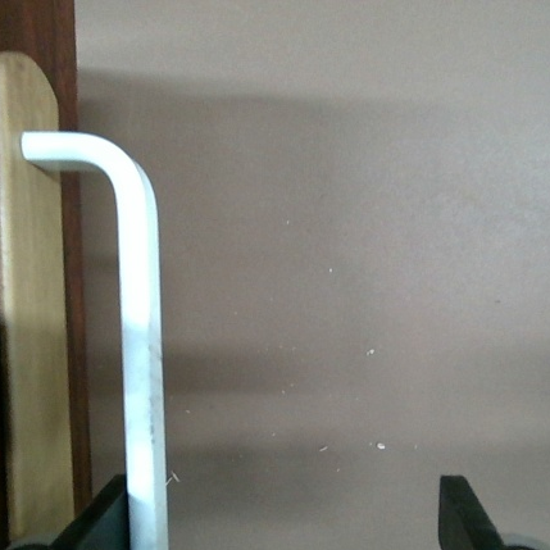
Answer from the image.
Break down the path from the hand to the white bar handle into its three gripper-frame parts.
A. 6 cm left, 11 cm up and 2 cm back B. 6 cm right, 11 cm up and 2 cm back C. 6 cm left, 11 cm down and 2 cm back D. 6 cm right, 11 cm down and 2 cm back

A.

